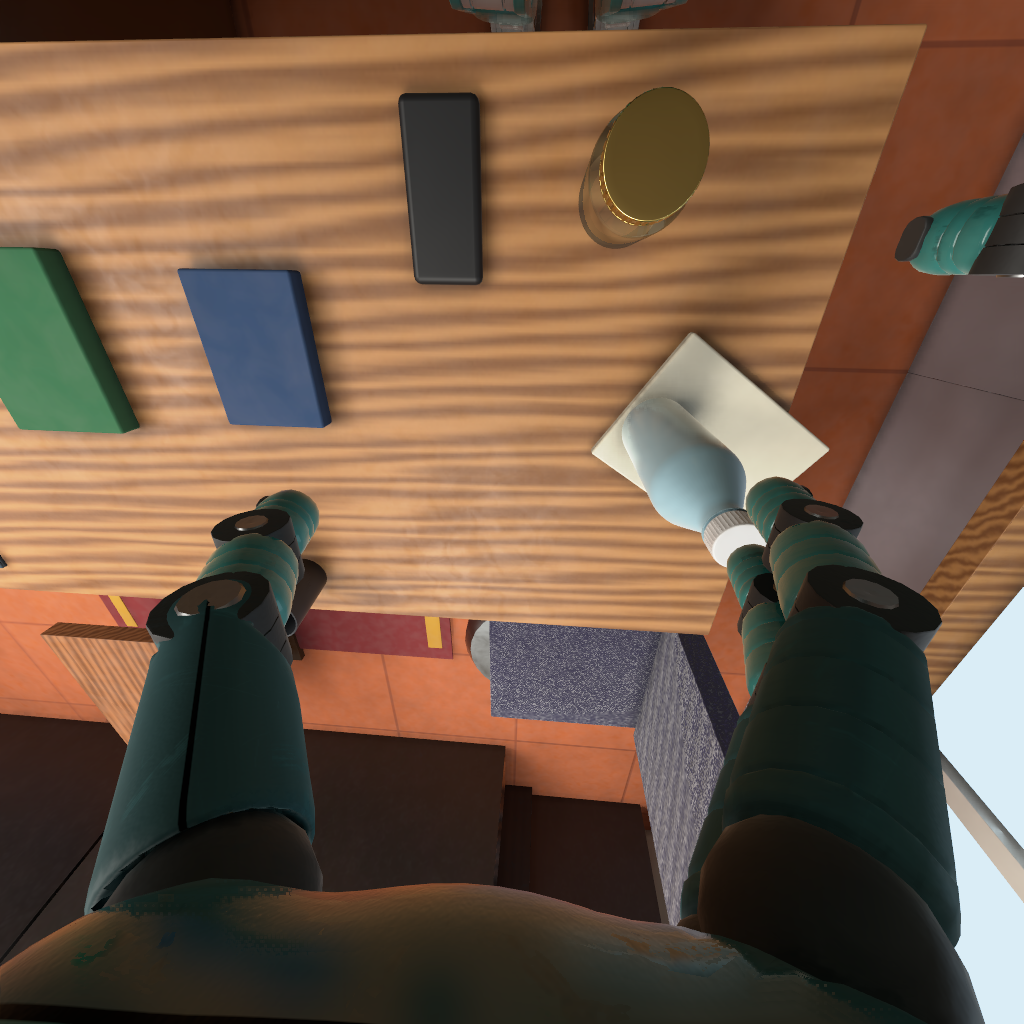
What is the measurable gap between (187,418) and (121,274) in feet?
0.479

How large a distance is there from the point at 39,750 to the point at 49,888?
803 mm

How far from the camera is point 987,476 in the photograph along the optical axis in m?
0.853

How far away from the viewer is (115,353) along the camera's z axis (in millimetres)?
439

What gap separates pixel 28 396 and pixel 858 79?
830mm

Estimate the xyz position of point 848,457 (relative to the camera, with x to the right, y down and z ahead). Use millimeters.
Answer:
(990, -160, 1176)

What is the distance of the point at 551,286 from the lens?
1.234 feet

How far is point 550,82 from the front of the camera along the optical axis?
30.9 cm

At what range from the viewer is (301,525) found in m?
0.118

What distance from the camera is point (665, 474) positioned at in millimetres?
289

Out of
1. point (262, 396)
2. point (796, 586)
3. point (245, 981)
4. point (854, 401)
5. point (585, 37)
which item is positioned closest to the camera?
point (245, 981)

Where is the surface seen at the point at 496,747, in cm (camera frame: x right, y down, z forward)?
(-7.8, 119.1, 202.2)

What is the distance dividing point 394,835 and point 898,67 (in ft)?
7.657

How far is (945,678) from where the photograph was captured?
0.879 meters

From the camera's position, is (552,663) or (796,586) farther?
(552,663)

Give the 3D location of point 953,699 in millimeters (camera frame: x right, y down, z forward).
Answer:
(951, 404, 861)

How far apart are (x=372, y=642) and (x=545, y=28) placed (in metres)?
1.891

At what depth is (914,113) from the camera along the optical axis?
2.684ft

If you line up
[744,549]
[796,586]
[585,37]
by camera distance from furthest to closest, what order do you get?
[585,37]
[744,549]
[796,586]

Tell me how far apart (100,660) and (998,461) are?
2.317m

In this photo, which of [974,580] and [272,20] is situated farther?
[272,20]

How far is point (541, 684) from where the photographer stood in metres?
0.990
